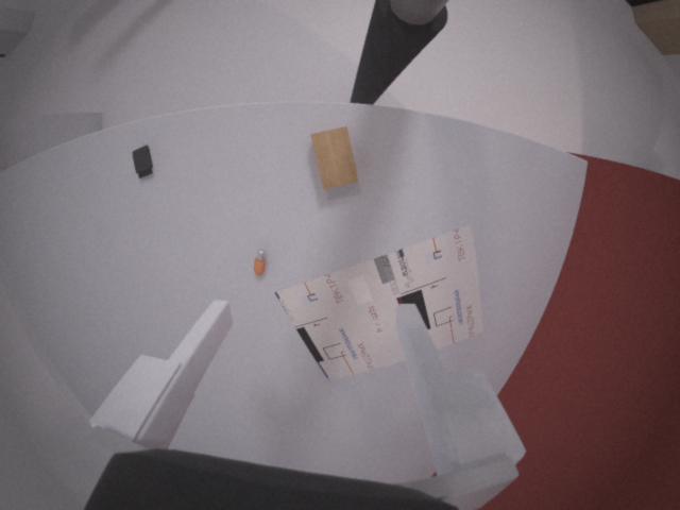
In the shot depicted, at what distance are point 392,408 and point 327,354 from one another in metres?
0.22

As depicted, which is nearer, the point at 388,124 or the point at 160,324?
the point at 388,124

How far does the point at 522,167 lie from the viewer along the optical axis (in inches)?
11.83

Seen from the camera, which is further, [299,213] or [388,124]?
[299,213]

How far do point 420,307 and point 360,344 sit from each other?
4.54 inches

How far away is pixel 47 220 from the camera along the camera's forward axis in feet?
1.05

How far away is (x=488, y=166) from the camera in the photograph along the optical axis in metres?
0.30

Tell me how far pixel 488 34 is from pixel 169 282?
1.51m

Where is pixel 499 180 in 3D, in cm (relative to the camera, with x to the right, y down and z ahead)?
(22.0, -10.3, 31.0)

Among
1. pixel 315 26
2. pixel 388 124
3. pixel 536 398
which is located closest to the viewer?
pixel 388 124

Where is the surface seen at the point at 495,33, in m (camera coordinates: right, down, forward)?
(0.739, -1.052, 0.787)

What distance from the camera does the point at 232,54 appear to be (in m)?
0.86

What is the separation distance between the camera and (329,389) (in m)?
0.47

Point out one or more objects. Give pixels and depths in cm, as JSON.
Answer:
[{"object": "block", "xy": [335, 157], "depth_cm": 28.0}, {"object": "plug", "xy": [259, 262], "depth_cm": 34.1}]

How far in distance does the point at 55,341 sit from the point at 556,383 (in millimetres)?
1355

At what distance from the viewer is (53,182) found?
11.42 inches

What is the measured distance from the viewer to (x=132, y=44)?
759 millimetres

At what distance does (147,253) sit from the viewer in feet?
1.16
